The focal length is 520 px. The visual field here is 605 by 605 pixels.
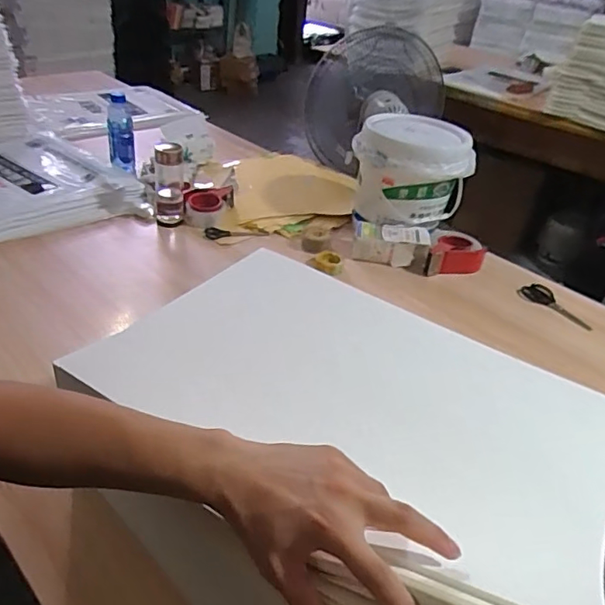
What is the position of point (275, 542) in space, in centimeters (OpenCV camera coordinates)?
(-1.9, 17.0, 36.1)

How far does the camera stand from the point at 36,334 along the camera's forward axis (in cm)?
96.7

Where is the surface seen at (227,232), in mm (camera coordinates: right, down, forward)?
(-186, -171, 1284)

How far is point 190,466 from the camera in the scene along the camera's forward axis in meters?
0.38

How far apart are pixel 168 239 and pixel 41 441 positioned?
90.9 cm

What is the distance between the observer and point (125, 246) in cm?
120.0

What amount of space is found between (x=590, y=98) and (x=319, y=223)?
167.9 cm

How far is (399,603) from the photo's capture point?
1.082ft

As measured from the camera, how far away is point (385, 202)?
1.27 m

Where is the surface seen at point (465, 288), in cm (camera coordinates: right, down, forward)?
(36.4, -2.8, 121.7)

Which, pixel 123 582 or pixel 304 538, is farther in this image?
pixel 123 582

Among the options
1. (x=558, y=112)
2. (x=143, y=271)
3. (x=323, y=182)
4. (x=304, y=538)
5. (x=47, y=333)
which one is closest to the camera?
(x=304, y=538)

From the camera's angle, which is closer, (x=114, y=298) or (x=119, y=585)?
(x=119, y=585)

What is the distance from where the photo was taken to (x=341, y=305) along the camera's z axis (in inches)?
28.69

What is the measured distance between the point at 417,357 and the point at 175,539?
372 millimetres

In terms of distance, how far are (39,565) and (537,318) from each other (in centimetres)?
103.4

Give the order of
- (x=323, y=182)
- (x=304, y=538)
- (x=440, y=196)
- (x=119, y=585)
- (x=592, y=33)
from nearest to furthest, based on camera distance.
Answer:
(x=304, y=538) → (x=119, y=585) → (x=440, y=196) → (x=323, y=182) → (x=592, y=33)

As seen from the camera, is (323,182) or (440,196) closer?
(440,196)

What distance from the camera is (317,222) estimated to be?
4.482 ft

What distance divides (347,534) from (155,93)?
83.54 inches

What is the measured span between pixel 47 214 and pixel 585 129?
7.557 ft

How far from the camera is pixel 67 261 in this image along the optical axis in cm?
112.6

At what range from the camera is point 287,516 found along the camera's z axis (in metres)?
0.36
